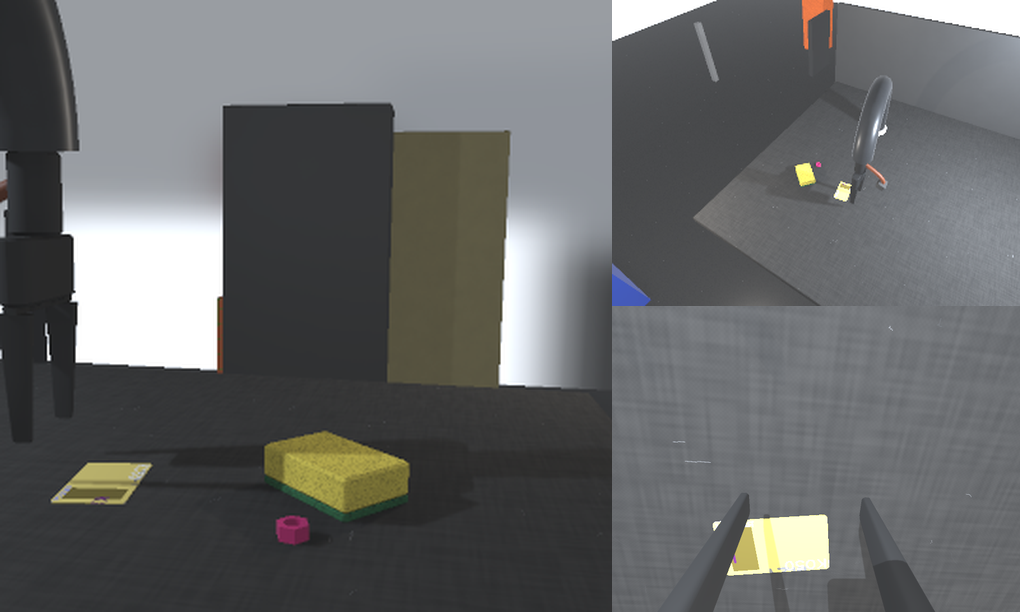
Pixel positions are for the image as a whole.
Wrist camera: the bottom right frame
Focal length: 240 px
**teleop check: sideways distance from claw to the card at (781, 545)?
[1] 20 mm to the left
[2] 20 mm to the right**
1

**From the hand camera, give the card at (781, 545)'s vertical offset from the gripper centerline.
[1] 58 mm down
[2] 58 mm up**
1

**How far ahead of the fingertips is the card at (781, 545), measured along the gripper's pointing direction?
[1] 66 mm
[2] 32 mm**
2

